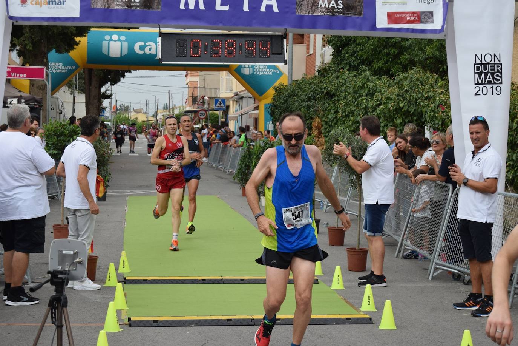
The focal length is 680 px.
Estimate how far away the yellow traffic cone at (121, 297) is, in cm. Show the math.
Edge pixels: (118, 282), (124, 309)
True span: about 28.0 cm
Span in pixels = sqrt((124 - 118)^2 + (309 - 282)^2) = 28 px
Depth = focal length * true span / span in pixels = 680 * 28.0 / 28 = 680.0 cm
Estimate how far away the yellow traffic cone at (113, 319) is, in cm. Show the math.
Edge pixels: (109, 301), (118, 331)
True span: about 27.9 cm
Span in pixels = sqrt((118 - 109)^2 + (331 - 301)^2) = 31 px
Depth = focal length * true span / span in pixels = 680 * 27.9 / 31 = 612.0 cm
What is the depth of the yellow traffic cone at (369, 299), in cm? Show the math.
Edge pixels: (367, 284), (373, 311)
True span: about 28.7 cm
Span in pixels = sqrt((373 - 367)^2 + (311 - 284)^2) = 28 px
Depth = focal length * true span / span in pixels = 680 * 28.7 / 28 = 697.0 cm
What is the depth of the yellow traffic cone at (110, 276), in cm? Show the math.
Edge pixels: (113, 262), (107, 286)
True span: about 29.4 cm
Span in pixels = sqrt((113 - 107)^2 + (286 - 262)^2) = 25 px
Depth = focal length * true span / span in pixels = 680 * 29.4 / 25 = 799.7 cm
